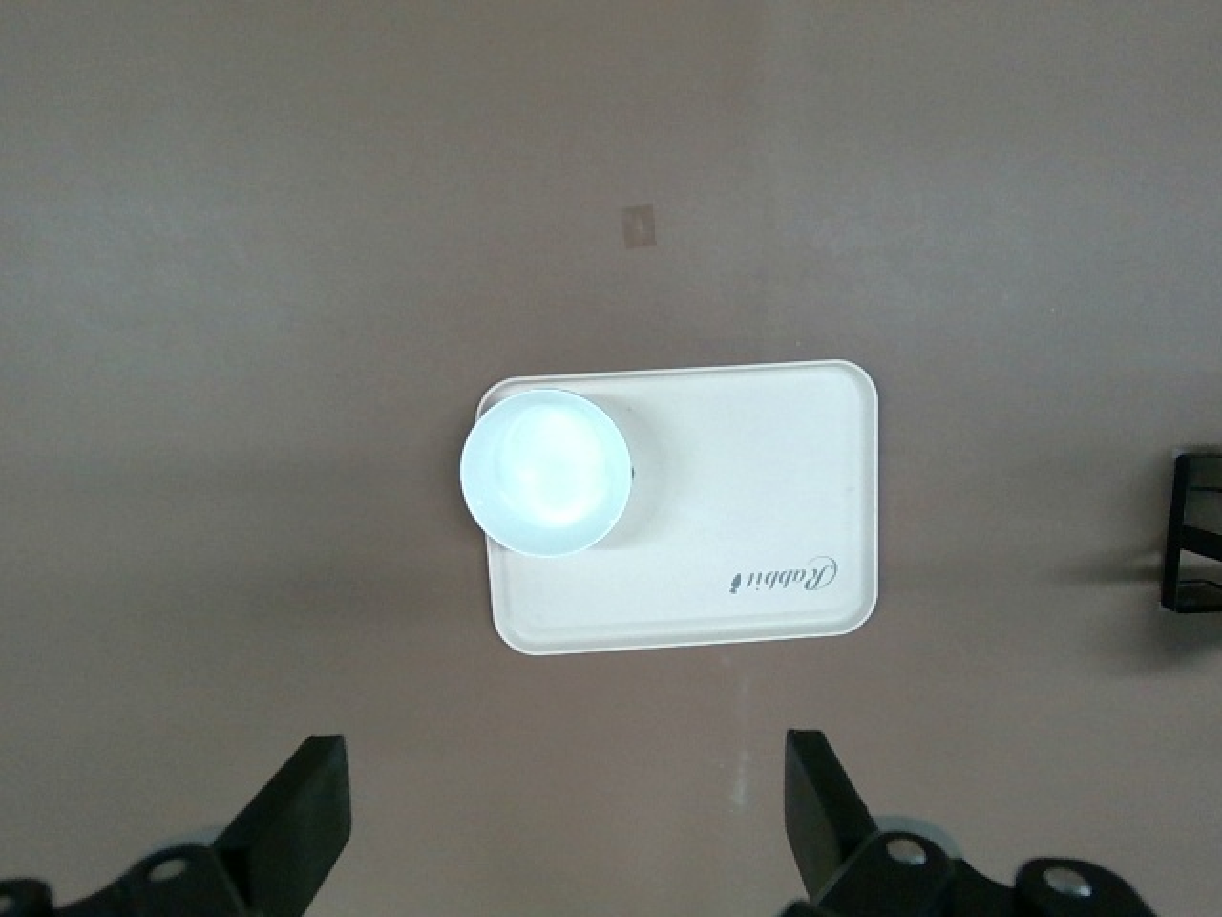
### Grasp planning: width of the white bowl located at (548, 469)?
1. 19.5 inches 2. 4.7 inches 3. 9.6 inches 4. 39.8 inches
2

### Please report the distance between the lens and the white bowl located at (548, 469).
1. 21.7 inches 2. 44.5 inches
1

### Measure how far the white bowl located at (548, 469) and the cream tray located at (764, 476) are from each other.
1. 2.9 inches 2. 6.6 inches 3. 10.0 inches 4. 4.4 inches
2

